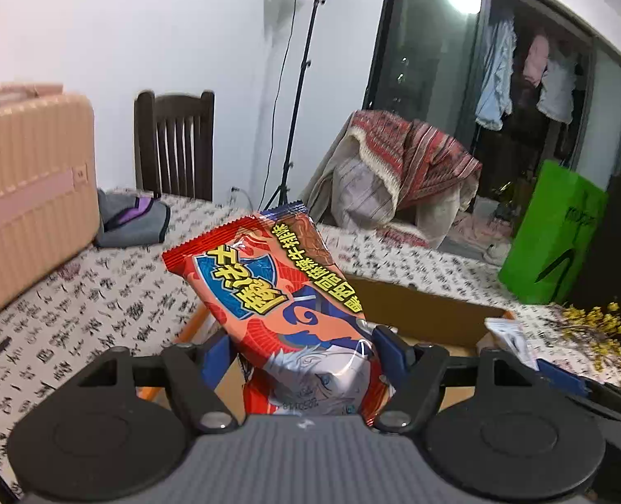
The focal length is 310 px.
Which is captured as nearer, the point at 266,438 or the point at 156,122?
the point at 266,438

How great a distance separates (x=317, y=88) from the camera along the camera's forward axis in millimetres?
1486

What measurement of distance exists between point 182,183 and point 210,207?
1.289ft

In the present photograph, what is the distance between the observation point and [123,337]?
0.267 meters

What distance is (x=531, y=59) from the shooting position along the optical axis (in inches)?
64.48

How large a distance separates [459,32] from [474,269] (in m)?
1.778

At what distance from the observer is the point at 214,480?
0.040 metres

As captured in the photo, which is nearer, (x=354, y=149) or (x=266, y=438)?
(x=266, y=438)

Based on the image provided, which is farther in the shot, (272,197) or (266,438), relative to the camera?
(272,197)

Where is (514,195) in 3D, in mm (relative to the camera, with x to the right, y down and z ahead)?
(2482, -693, 3089)

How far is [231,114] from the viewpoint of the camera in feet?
4.165

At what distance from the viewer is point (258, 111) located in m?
1.617

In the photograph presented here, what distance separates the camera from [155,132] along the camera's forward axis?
67.8cm

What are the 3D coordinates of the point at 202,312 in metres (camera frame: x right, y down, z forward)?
(-0.087, 0.048, 0.232)

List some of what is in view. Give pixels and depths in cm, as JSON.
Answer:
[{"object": "red snack bag", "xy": [276, 294], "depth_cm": 15.5}]

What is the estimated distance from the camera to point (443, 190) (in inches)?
40.75

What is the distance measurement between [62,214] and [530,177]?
3958mm

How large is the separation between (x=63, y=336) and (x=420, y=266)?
21.88 inches
